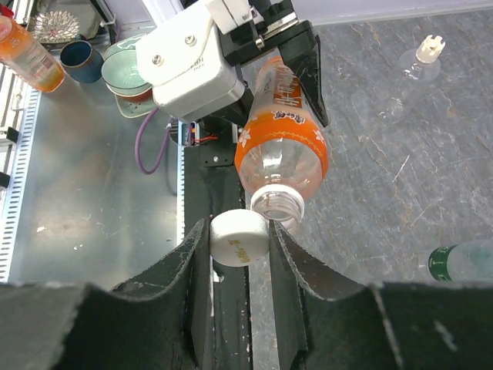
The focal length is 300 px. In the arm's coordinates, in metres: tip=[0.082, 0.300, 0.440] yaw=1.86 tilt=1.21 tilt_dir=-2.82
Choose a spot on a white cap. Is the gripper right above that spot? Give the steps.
White cap: pixel (239, 237)
Going straight down, the gripper lands at: (241, 227)
Offset right in the image ~ 0.001 m
Offset up in the image ~ -0.008 m
Image right, in the arm's axes = (cos(yaw), sin(yaw)) = (cos(1.86), sin(1.86)) = (-0.285, 0.958)
Image up, in the arm's axes = (-sin(yaw), cos(yaw)) = (-0.958, -0.285)
Move = offset right * image right + offset up * image up = 0.001 * (-0.285, 0.958) + (-0.008) * (-0.958, -0.285) = (0.007, 0.003) m
Target = tip + move = (0.082, 0.300) + (0.007, 0.003) = (0.089, 0.303) m
Distance to move = sqrt(0.007**2 + 0.003**2) = 0.008 m
Lined up (within 0.02 m)? 0.008 < 0.02, so yes
